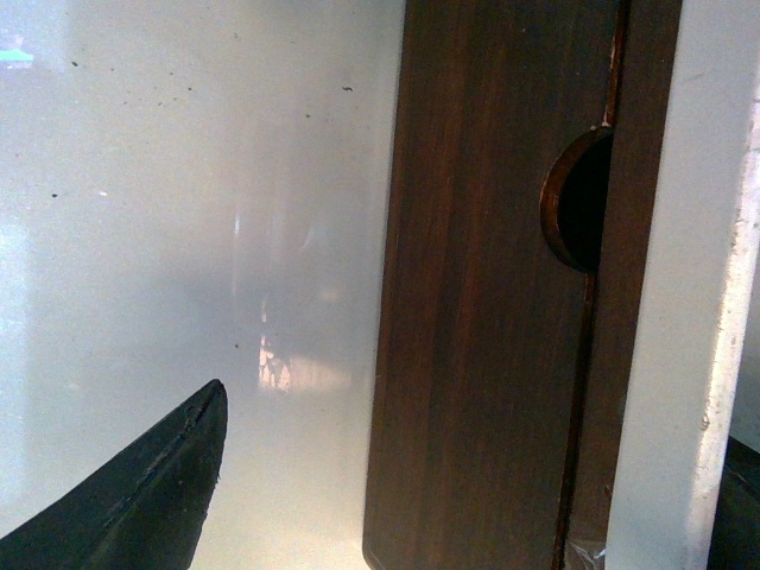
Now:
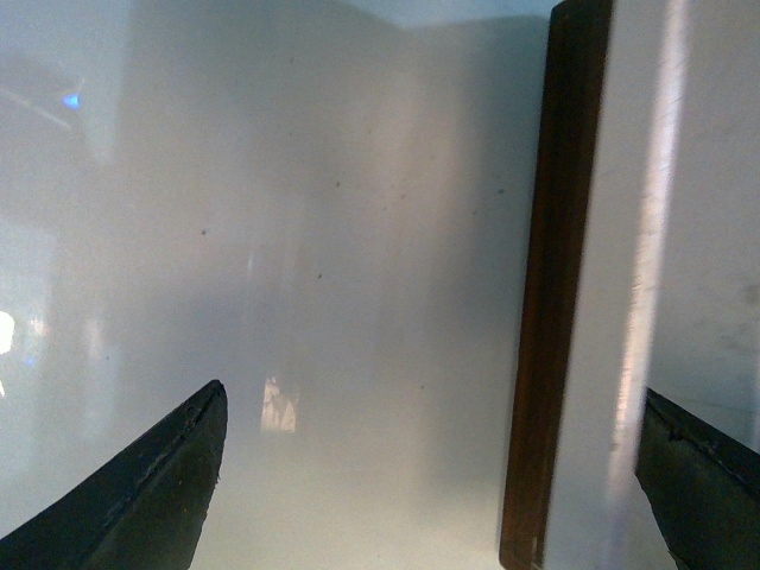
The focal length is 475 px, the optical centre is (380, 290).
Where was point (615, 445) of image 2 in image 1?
moved
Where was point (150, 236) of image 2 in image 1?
out of view
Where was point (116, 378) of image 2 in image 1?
out of view
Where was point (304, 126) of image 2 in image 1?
out of view
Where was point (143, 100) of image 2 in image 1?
out of view
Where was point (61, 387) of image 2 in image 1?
out of view
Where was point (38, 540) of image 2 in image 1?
on the gripper
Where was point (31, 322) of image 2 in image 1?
out of view
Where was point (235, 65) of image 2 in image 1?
out of view
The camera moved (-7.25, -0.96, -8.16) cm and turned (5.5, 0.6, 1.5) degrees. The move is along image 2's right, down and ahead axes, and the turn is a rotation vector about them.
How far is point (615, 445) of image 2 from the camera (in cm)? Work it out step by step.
In image 1: it moved, so can't triangulate
Depth ≈ 8.9 cm
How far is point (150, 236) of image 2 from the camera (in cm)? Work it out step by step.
In image 1: out of view, so can't triangulate
Depth ≈ 20.9 cm
